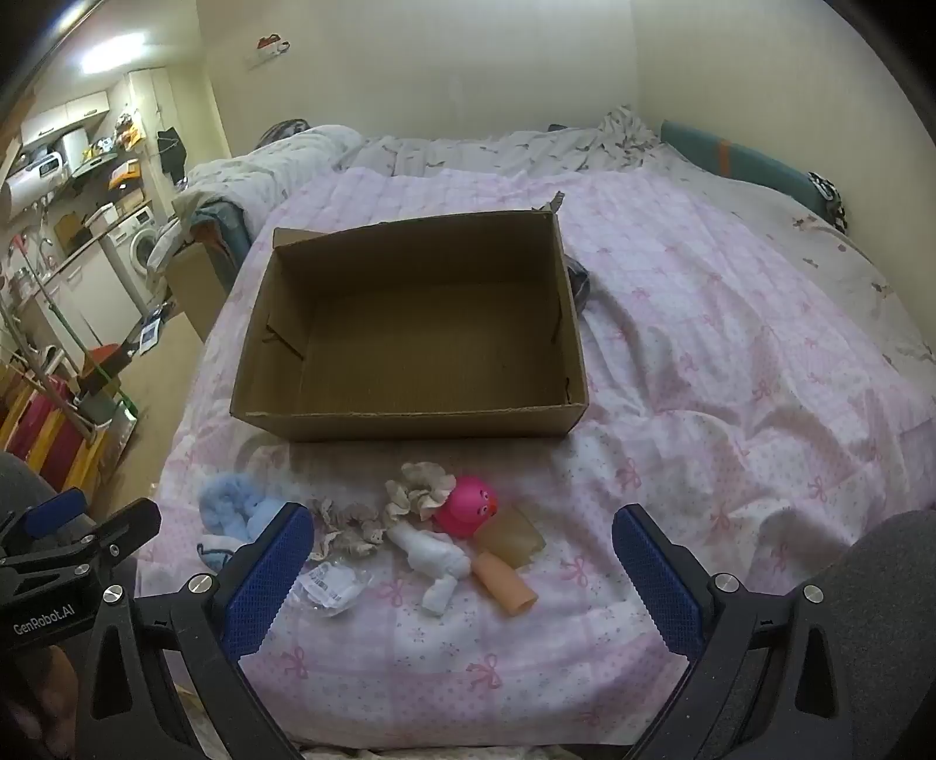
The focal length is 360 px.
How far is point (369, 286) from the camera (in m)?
0.381
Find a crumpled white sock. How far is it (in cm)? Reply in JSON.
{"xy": [436, 565], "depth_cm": 21.6}
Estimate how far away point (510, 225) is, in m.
0.293
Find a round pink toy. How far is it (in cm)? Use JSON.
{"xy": [468, 506], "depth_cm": 23.2}
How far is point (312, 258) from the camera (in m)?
0.325
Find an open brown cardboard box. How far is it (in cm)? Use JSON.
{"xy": [410, 375], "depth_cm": 35.1}
